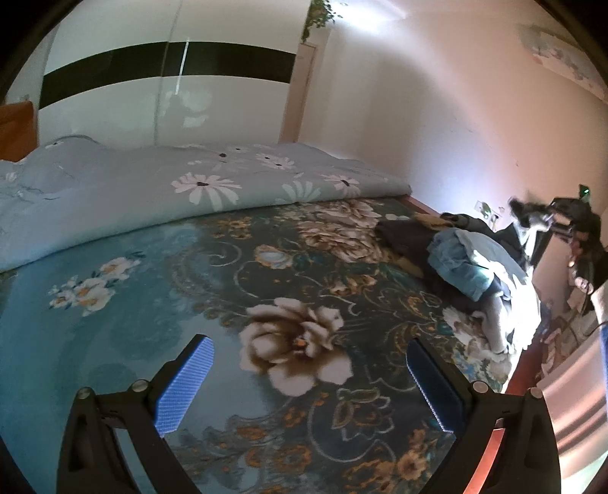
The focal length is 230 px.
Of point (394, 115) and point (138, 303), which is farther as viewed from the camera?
point (394, 115)

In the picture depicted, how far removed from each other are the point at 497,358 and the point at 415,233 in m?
0.34

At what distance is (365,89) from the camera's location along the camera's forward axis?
6.959ft

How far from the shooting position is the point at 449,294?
0.42 meters

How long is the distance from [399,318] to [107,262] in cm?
57.2

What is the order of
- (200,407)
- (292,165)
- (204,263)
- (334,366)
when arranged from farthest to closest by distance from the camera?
(292,165), (204,263), (334,366), (200,407)

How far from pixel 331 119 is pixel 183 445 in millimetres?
3401

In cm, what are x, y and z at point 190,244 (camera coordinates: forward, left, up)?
(44.0, 24.4, 4.6)

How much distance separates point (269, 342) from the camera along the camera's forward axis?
29.5 centimetres

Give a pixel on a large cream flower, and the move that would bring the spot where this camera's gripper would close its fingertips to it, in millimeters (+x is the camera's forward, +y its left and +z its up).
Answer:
(296, 350), offset (162, 14, -74)

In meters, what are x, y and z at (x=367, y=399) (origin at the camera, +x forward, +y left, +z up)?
(0.246, -0.072, -0.161)

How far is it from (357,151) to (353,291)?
8.486 feet

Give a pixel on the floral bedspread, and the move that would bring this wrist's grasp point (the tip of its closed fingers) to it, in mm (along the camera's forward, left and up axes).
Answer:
(228,274), offset (261, 139, 23)

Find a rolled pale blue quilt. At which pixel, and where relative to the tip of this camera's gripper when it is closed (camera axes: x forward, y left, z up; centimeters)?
(160, 190), offset (37.0, 38.8, 23.6)

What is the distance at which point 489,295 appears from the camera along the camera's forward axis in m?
0.35

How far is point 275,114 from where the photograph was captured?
160.9cm

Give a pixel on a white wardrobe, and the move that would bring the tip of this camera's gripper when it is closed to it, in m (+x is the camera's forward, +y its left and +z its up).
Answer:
[160, 99], offset (0.923, 1.026, 1.200)

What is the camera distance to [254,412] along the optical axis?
0.703 feet

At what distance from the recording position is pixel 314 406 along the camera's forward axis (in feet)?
0.76

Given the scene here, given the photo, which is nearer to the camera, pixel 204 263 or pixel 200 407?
pixel 200 407

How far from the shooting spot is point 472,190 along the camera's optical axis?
1.50 meters
